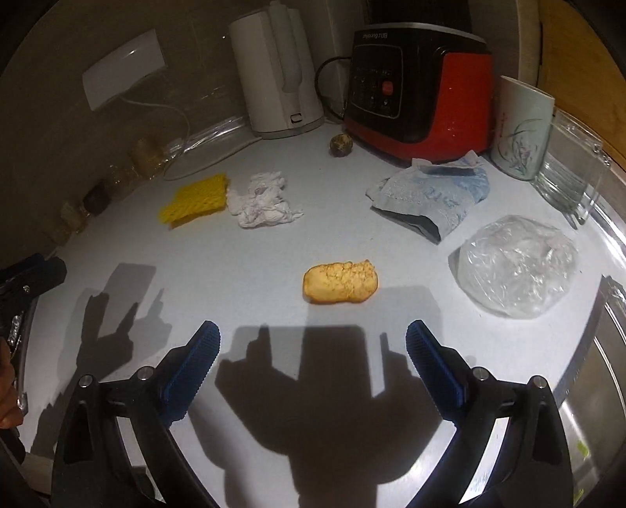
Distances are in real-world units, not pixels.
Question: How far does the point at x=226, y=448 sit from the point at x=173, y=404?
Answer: about 100 mm

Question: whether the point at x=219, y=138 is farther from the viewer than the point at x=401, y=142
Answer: yes

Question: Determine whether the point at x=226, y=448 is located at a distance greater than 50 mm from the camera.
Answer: yes

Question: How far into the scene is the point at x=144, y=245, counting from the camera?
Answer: about 277 mm

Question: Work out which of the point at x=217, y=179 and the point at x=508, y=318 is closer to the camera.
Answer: the point at x=508, y=318

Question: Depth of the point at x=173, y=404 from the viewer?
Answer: about 60 mm

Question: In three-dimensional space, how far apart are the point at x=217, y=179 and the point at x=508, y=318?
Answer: about 358 mm

